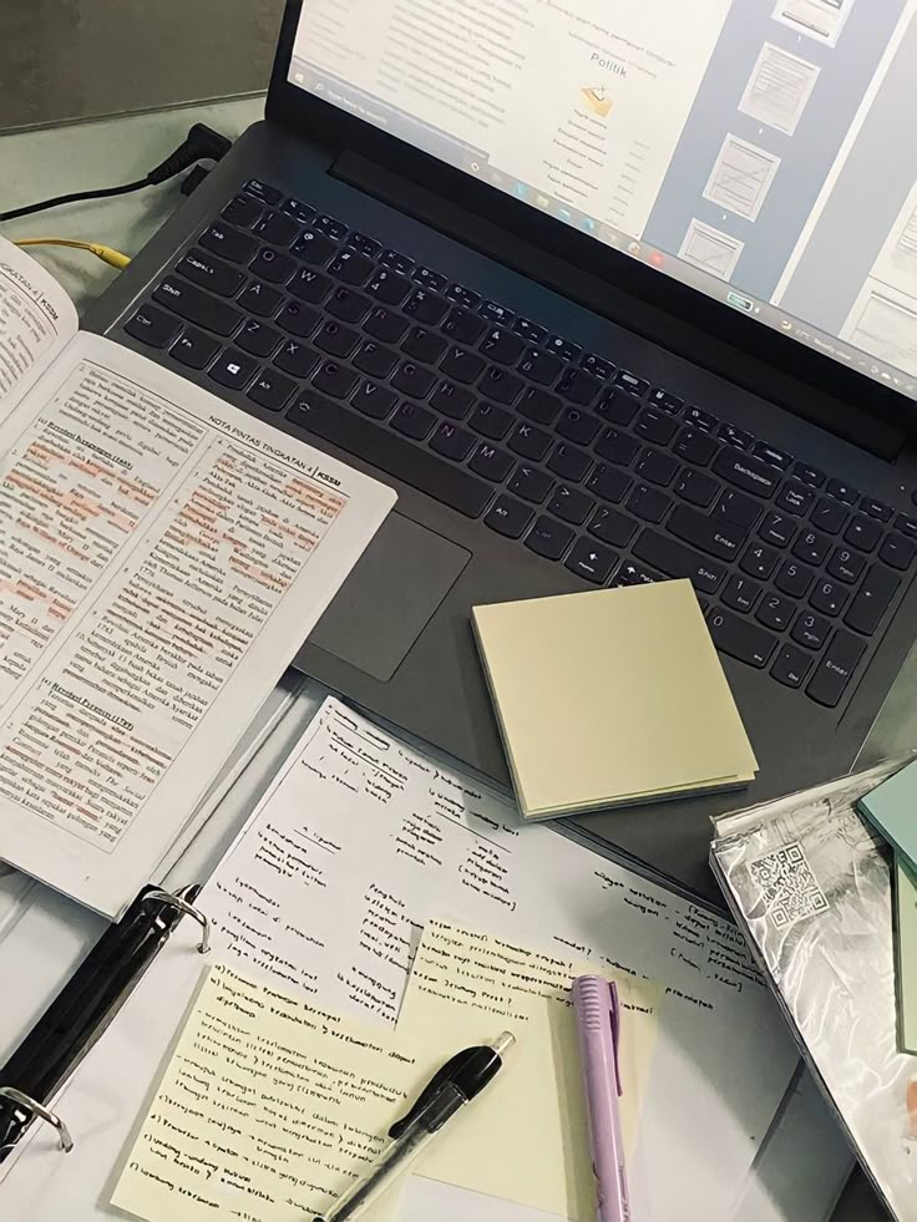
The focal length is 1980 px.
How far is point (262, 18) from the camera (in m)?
0.840
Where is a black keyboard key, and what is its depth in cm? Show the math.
Position in the image: (391, 454)
Endpoints: (297, 404), (523, 526)
Span in the image = sqrt((523 - 297)**2 + (526 - 404)**2) = 257 px
Actual span ~ 9.7 cm
Depth = focal length * actual span / span in the image = 1980 * 9.7 / 257 = 74.7 cm
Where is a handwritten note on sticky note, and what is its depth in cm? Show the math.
Position in the image: (533, 1073)
Endpoints: (474, 933), (573, 1217)
Span in the image = sqrt((573 - 474)**2 + (1217 - 933)**2) = 301 px
Actual span ~ 9.9 cm
Depth = focal length * actual span / span in the image = 1980 * 9.9 / 301 = 65.1 cm
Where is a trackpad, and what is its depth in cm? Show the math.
Position in the image: (389, 597)
Endpoints: (343, 659), (435, 535)
Span in the image = sqrt((435 - 343)**2 + (659 - 535)**2) = 154 px
Actual span ~ 5.6 cm
Depth = focal length * actual span / span in the image = 1980 * 5.6 / 154 = 72.0 cm
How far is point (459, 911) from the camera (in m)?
0.669
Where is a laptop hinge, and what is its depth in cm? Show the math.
Position in the image: (618, 305)
Endpoints: (334, 161), (897, 450)
Span in the image = sqrt((897 - 334)**2 + (450 - 161)**2) = 633 px
Actual span ~ 24.9 cm
Depth = focal length * actual span / span in the image = 1980 * 24.9 / 633 = 77.9 cm
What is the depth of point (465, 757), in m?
0.689
